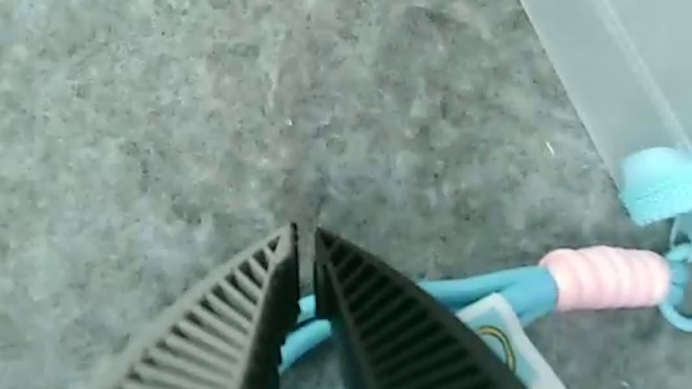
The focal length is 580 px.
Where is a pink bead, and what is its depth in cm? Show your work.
Position in the image: (608, 277)
Edge pixels: (604, 245), (606, 307)
Apparent span = √((606 - 604)² + (307 - 245)²) = 62 px
Physical span ≈ 1.5 cm
Distance from the camera = focal length · physical span / apparent span = 580 · 1.5 / 62 = 14.0 cm
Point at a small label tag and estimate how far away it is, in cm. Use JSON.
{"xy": [497, 327], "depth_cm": 12.3}
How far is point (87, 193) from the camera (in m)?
0.148
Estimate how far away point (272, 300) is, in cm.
10.7
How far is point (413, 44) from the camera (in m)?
0.164
